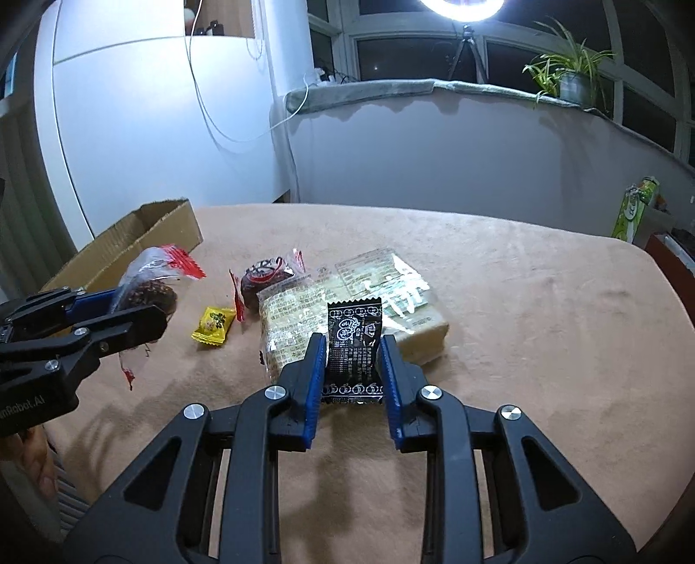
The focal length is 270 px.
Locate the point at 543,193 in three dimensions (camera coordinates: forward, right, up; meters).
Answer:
(0.584, 0.551, 0.227)

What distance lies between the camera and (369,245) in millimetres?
282

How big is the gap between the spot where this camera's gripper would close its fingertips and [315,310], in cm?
4.1

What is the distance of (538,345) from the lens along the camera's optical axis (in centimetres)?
15.6

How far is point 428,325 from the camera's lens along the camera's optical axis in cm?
15.2

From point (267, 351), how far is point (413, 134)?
0.673m

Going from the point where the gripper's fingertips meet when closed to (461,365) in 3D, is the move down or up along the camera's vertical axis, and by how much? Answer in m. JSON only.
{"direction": "down", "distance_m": 0.024}

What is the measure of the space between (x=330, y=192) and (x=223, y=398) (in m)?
0.741

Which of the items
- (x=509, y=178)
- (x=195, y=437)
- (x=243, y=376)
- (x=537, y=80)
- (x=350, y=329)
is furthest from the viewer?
(x=509, y=178)

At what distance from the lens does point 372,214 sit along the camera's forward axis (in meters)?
0.339

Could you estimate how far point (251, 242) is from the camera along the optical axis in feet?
1.032

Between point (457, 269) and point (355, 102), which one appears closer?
point (457, 269)

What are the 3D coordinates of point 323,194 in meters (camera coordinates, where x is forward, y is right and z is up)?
(0.823, -0.081, 0.252)

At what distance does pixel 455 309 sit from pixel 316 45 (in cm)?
132.2

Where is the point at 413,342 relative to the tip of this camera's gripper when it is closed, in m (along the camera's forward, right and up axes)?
(0.019, 0.036, -0.003)

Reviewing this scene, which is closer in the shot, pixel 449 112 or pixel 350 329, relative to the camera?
pixel 350 329

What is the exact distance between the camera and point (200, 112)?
43.7cm

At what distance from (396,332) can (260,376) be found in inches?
3.75

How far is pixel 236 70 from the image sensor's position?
487mm

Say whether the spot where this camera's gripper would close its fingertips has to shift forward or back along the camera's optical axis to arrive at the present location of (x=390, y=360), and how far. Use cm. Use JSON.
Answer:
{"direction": "back", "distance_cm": 2.8}

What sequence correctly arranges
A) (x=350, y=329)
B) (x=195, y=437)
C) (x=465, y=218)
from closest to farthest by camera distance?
(x=195, y=437) < (x=350, y=329) < (x=465, y=218)

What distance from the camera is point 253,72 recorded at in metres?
0.544

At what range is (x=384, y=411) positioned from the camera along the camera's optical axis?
0.139m

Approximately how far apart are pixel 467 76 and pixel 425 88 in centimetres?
21.4

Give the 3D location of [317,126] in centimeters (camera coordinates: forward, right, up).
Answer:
(69.0, -9.2, 42.7)

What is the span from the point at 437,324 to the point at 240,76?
2.389ft

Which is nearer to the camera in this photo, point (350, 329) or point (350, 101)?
point (350, 329)
